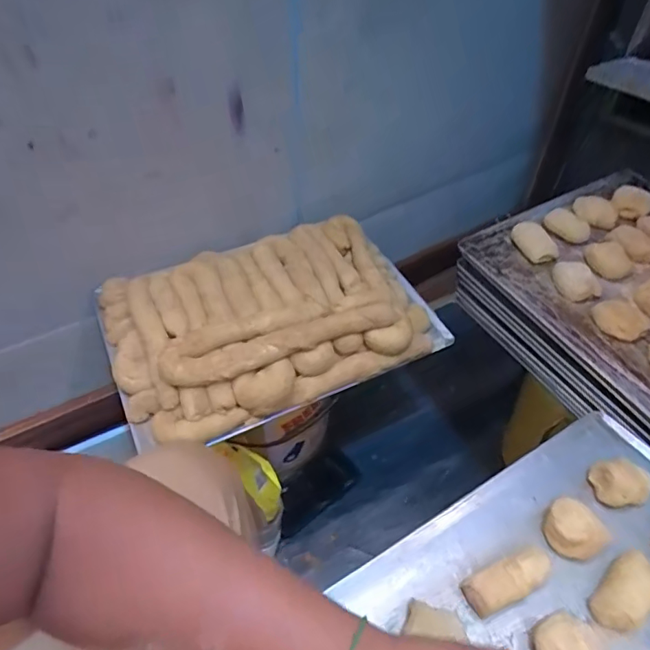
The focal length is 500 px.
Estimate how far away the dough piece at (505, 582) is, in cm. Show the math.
Opposite edges: (466, 601), (549, 559)
Physical size ≈ 7.6 cm
Apparent size = √((549 − 466)² + (601 − 559)²) = 93 px
Depth = focal length × physical size / apparent size = 500 × 7.6 / 93 = 40.9 cm
